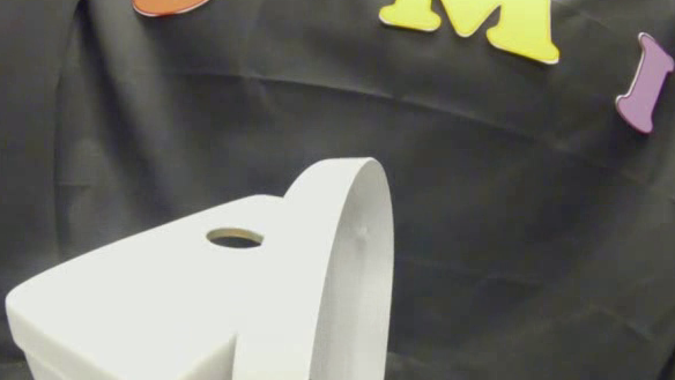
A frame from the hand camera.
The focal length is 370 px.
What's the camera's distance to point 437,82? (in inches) approximately 30.1in
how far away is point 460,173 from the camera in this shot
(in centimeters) approximately 80.4cm
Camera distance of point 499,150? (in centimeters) approximately 77.2cm
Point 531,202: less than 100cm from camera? yes
